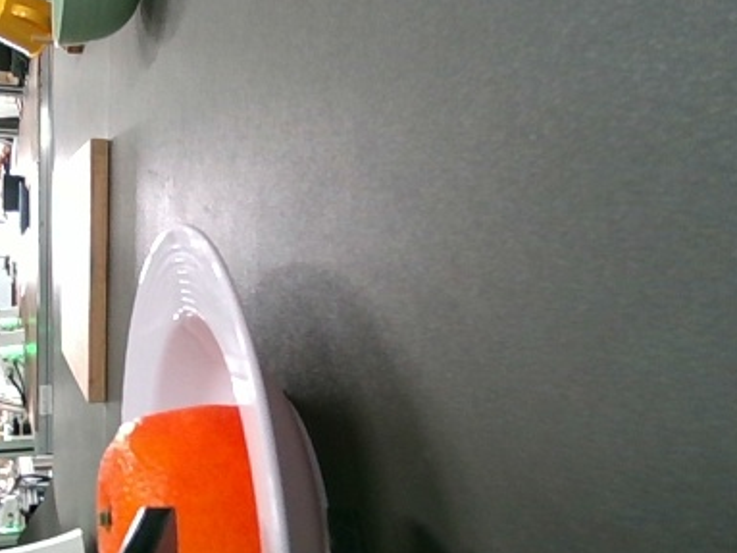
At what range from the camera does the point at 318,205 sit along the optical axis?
22.7 cm

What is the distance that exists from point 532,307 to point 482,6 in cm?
6.2

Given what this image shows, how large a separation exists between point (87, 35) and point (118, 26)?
22 millimetres

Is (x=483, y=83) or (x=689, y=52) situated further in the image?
(x=483, y=83)

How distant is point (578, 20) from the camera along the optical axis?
0.430ft

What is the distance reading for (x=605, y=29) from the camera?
0.13 m

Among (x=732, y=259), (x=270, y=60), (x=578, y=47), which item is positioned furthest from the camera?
(x=270, y=60)

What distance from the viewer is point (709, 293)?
0.11 m

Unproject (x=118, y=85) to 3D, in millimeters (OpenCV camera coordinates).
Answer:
(-207, -157, 598)

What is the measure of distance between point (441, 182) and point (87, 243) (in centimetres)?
56.2

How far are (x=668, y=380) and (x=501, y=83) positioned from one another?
0.07 m

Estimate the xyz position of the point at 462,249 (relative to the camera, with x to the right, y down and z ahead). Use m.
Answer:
(0.019, -0.006, 0.160)

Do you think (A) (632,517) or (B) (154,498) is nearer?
(A) (632,517)

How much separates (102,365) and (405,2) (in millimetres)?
544

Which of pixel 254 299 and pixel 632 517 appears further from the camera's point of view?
pixel 254 299

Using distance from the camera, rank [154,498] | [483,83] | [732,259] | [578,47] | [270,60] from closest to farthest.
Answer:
[732,259] → [578,47] → [483,83] → [154,498] → [270,60]

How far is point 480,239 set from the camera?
0.15m

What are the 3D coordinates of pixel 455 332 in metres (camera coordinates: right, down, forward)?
(0.018, 0.012, 0.162)

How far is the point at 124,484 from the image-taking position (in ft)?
0.64

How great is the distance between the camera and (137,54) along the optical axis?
0.51 meters

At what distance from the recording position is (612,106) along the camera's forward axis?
0.12 metres

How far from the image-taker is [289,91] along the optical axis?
0.821 ft
